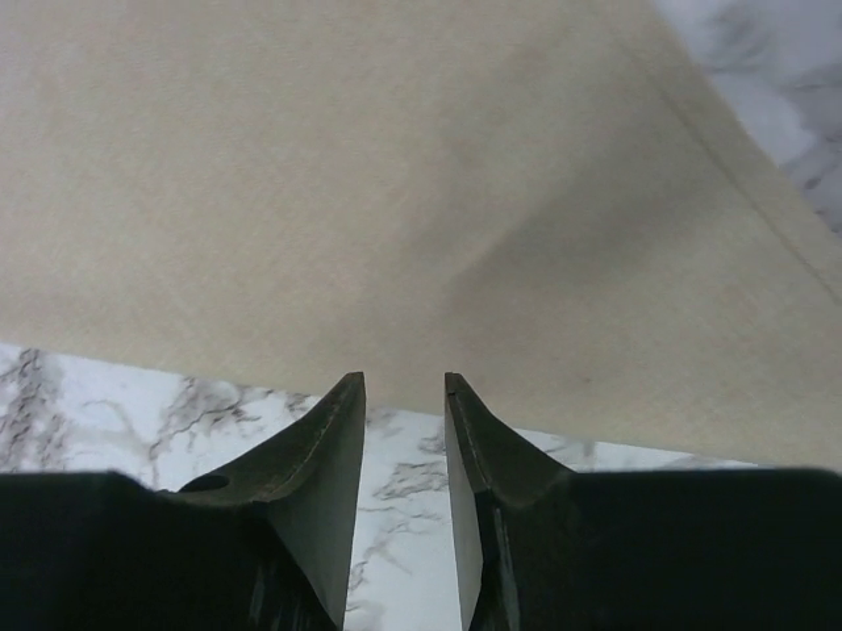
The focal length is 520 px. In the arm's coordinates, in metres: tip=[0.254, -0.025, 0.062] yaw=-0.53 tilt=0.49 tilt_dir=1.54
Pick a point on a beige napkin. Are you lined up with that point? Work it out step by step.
Beige napkin: pixel (284, 193)
Going straight down, the gripper lands at: (441, 312)
Offset right in the picture ≈ -0.057 m
Offset up in the picture ≈ 0.042 m
Picture right, in the arm's axes = (cos(yaw), sin(yaw)) = (cos(-0.53), sin(-0.53)) = (0.863, -0.506)
Picture up, in the arm's axes = (-sin(yaw), cos(yaw)) = (0.506, 0.863)
Move = offset right × picture right + offset up × picture up = -0.057 × (0.863, -0.506) + 0.042 × (0.506, 0.863) = (-0.028, 0.065) m
New position = tip + move = (0.254, -0.025) + (-0.028, 0.065) = (0.226, 0.040) m
Distance to move = √((-0.028)² + 0.065²) = 0.071 m
Lined up (within 0.02 m)? 0.071 ≥ 0.02, so no
